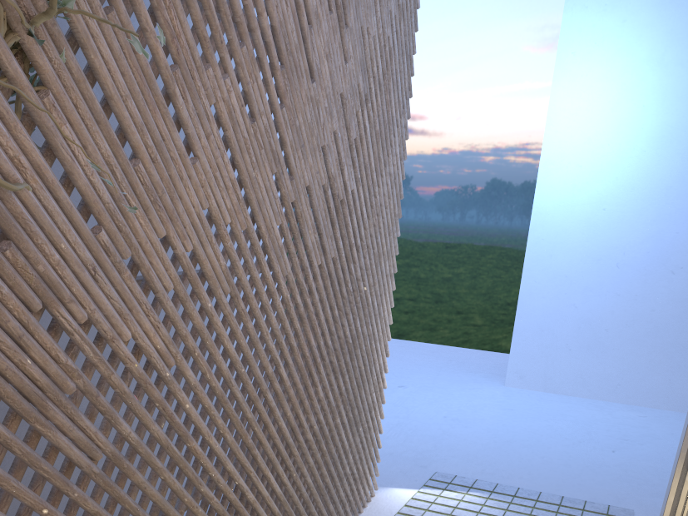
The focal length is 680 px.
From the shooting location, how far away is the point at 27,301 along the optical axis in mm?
1514

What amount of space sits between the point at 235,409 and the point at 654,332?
698 centimetres

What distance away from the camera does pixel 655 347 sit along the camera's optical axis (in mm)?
8306

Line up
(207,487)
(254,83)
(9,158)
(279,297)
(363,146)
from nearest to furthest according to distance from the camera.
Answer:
(9,158)
(207,487)
(254,83)
(279,297)
(363,146)

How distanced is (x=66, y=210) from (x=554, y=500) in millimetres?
4408

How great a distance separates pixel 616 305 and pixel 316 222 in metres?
6.21

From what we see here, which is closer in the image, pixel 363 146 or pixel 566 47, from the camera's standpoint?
pixel 363 146

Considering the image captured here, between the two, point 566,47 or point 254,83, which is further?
point 566,47

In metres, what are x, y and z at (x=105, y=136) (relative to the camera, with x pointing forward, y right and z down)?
(1.81, -0.56, -0.26)

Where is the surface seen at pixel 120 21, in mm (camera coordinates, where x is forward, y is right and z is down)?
(1890, -516, -504)

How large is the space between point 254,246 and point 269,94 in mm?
506

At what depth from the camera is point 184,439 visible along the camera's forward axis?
7.06 ft

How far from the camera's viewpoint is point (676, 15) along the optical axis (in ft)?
27.4

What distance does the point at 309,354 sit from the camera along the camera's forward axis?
10.7 ft

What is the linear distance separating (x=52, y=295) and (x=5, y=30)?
1.57ft

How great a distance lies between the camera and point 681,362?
8.19 m

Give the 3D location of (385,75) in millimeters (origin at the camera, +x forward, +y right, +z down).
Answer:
(4191, 219, -884)

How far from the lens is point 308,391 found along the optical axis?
3316 mm

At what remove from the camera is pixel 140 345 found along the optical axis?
1.93 metres

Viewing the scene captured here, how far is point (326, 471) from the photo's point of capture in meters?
3.66

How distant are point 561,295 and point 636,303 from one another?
0.86 m

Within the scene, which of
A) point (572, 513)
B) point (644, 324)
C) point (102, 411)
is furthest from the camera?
point (644, 324)
